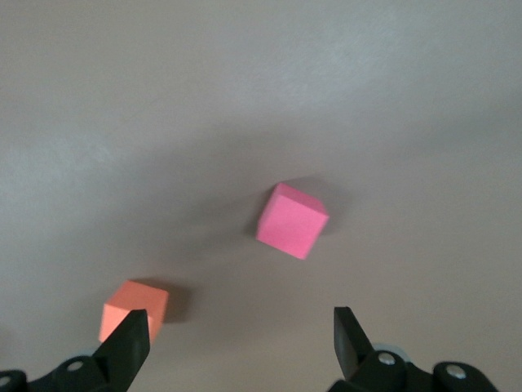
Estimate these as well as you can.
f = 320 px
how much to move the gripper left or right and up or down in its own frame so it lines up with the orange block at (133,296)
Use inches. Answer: left: 6.5 in, then down: 4.2 in
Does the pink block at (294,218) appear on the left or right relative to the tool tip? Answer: right
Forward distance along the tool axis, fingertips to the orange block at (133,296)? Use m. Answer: 0.261 m
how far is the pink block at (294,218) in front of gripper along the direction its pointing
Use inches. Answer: 7.6 in
